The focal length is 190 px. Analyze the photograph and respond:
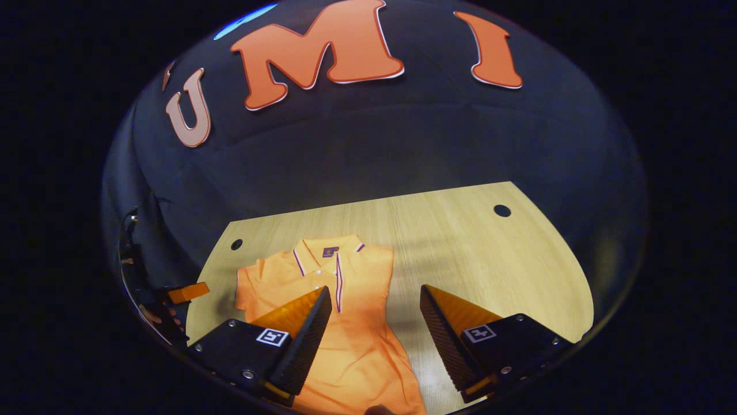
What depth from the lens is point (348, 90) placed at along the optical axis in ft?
0.97

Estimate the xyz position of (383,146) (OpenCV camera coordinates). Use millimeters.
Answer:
(32, -177, 415)

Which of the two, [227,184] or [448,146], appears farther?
[227,184]

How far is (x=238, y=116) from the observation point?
30.5 cm

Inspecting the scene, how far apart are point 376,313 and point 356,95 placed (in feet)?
1.55

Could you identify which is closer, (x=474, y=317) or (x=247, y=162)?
(x=474, y=317)

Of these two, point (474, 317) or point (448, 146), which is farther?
point (448, 146)

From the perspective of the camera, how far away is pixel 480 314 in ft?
0.27

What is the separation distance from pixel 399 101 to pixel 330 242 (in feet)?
1.32

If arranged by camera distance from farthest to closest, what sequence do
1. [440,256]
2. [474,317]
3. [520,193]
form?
[520,193], [440,256], [474,317]

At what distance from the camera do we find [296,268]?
1.278 feet

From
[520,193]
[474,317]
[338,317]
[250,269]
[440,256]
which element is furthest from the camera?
[520,193]

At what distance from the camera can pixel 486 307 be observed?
0.23 metres

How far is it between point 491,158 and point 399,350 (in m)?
0.56

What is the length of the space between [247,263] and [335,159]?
0.40 m

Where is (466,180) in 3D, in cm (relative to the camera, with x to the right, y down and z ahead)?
(29.3, -10.9, 50.0)

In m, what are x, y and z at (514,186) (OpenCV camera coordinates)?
(0.493, -0.100, 0.481)

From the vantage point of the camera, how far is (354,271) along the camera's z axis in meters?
0.35

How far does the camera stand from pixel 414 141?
401 mm

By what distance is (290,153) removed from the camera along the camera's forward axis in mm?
414

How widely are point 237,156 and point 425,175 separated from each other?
53.7 cm

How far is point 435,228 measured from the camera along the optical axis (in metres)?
0.42

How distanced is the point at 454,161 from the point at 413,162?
0.12 metres
